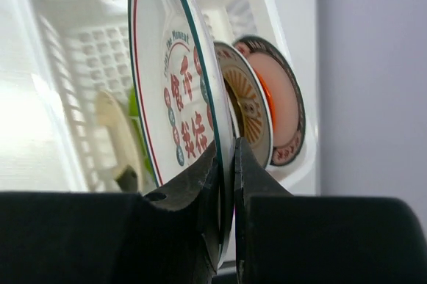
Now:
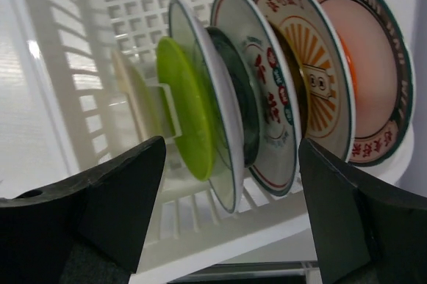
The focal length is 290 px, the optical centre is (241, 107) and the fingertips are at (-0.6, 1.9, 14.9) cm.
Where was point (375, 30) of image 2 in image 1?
[282, 74]
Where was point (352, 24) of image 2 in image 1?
[268, 70]
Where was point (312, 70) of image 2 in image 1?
[245, 100]
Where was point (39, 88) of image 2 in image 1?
[54, 119]
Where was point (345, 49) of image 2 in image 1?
[264, 86]
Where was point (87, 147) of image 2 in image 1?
[85, 163]
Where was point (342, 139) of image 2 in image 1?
[266, 145]
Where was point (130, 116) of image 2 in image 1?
[110, 143]
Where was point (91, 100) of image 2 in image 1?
[81, 129]
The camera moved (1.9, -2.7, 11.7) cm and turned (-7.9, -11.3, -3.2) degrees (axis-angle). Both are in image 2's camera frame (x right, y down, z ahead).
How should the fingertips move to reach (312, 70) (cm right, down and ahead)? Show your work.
Same point in image 1: (245, 100)
Lens distortion: small
Corrected for the turn = (245, 100) rotated by (7.9, 11.3, 3.2) degrees = (305, 61)
Shift in y = 61 - 70 = -9 px, too small to triangulate
Depth by eye ~ 26.6 cm
Right of the camera = (x - centre x) * depth / focal length = (312 - 241) * 26.6 / 290 = 6.5 cm
Down from the camera = (y - centre y) * depth / focal length = (70 - 107) * 26.6 / 290 = -3.4 cm
From the fingertips = (right, down, depth) - fingertips = (6.5, -3.4, 26.6) - (-0.6, 1.9, 14.9) = (7.1, -5.3, 11.7) cm
Between the fingers? no
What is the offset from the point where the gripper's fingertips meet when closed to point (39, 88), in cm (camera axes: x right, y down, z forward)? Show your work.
Same point in image 1: (54, 119)
Lens distortion: small
Corrected for the turn = (54, 119) rotated by (7.9, 11.3, 3.2) degrees = (127, 72)
Shift in x = 127 - 39 = 88 px
Pixels from centre = 127 - 241 = -114 px
Depth = (focal length * move right - pixels from centre * move ahead) / shift = (290 * 1.9 - (-114) * 11.7) / 88 = (551 - (-1333.8)) / 88 = 1884.8 / 88 = 21.4 cm
Right of the camera ~ -15.2 cm
Down from the camera ~ -1.4 cm
From the fingertips = (right, down, depth) - fingertips = (-15.2, -1.4, 21.4) - (-0.6, 1.9, 14.9) = (-14.6, -3.3, 6.5) cm
Between the fingers? no
